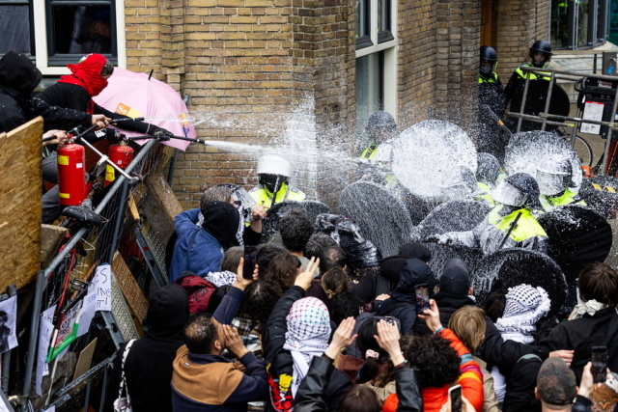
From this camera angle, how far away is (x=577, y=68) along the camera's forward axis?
21.1m

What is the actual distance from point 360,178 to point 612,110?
3976 millimetres

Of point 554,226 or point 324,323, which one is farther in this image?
point 554,226

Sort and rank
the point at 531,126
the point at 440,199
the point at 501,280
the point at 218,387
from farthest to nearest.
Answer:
the point at 531,126, the point at 440,199, the point at 501,280, the point at 218,387

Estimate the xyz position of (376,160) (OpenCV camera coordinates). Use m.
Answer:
(0.66, -0.45, 9.50)

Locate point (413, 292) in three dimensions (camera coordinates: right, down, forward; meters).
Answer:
(0.61, 0.51, 5.65)

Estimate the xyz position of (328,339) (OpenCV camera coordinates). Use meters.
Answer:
(0.10, 0.69, 4.98)

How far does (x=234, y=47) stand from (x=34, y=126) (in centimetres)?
505

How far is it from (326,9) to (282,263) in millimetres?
4726

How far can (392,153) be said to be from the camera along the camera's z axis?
9477mm

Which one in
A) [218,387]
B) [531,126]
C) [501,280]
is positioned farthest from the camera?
[531,126]

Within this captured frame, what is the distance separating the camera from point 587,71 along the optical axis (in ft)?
69.0

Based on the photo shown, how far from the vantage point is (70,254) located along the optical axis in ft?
18.3

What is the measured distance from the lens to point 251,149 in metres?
9.95

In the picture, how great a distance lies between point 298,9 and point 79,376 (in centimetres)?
493

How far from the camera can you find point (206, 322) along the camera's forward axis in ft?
16.1

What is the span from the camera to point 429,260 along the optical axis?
654 centimetres

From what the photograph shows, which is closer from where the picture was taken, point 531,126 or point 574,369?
point 574,369

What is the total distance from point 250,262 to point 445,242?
7.24 feet

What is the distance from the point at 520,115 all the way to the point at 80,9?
241 inches

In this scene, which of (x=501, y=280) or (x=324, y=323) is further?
(x=501, y=280)

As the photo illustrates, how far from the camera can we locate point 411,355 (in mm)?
4516

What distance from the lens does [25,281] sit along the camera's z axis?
16.5 ft
